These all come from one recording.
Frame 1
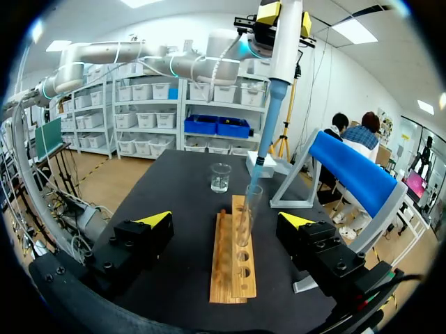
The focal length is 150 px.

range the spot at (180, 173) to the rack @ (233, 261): 43.4 cm.
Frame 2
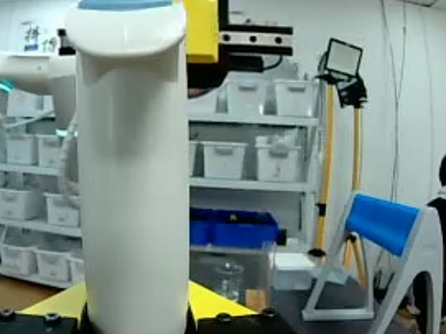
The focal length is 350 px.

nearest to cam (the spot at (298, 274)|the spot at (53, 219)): The spot at (298, 274).
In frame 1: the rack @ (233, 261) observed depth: 19.6 cm.
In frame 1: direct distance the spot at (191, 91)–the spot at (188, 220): 172.4 cm.
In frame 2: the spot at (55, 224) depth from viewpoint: 228.2 cm.
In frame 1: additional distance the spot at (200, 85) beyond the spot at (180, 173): 108.0 cm.
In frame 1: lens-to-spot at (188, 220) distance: 36.5 cm.
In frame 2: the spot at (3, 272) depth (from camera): 223.7 cm.
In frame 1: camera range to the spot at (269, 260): 27.1 cm.
